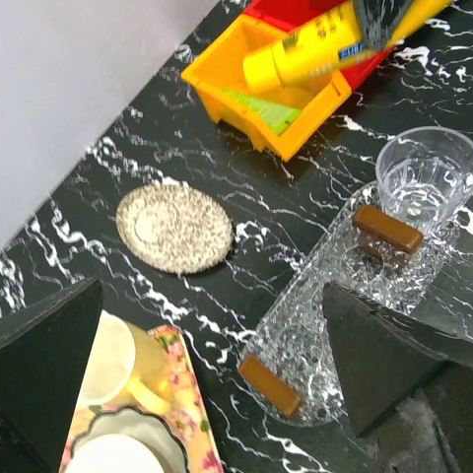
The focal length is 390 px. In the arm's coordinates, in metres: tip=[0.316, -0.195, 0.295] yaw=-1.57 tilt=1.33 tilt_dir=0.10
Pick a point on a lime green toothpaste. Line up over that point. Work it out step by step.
Lime green toothpaste: at (269, 109)
Going straight down, the gripper lands at: (300, 364)
Offset right in the picture ≈ -0.015 m
Offset up in the picture ≈ 0.306 m
Picture right, in the arm's axes = (cos(yaw), sin(yaw)) = (cos(-1.57), sin(-1.57)) = (0.001, -1.000)
Picture up, in the arm's axes = (-sin(yaw), cos(yaw)) = (1.000, 0.001)
Move = offset right × picture right + offset up × picture up = -0.015 × (0.001, -1.000) + 0.306 × (1.000, 0.001) = (0.306, 0.015) m
Goal = tip + move = (0.316, -0.195) + (0.306, 0.015) = (0.622, -0.180) m
Length of the move = √(0.306² + 0.015²) = 0.306 m
Already lined up (within 0.02 m)? 0.306 ≥ 0.02, so no
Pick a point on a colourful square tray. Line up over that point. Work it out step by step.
Colourful square tray: at (179, 393)
Going straight down, the gripper lands at: (300, 364)
Offset right in the picture ≈ -0.144 m
Offset up in the picture ≈ -0.018 m
Picture right, in the arm's axes = (cos(yaw), sin(yaw)) = (cos(-1.57), sin(-1.57)) = (0.001, -1.000)
Picture up, in the arm's axes = (-sin(yaw), cos(yaw)) = (1.000, 0.001)
Move = offset right × picture right + offset up × picture up = -0.144 × (0.001, -1.000) + (-0.018) × (1.000, 0.001) = (-0.018, 0.144) m
Goal = tip + move = (0.316, -0.195) + (-0.018, 0.144) = (0.298, -0.051) m
Length of the move = √((-0.018)² + 0.144²) = 0.145 m
Already lined up (within 0.02 m)? 0.145 ≥ 0.02, so no
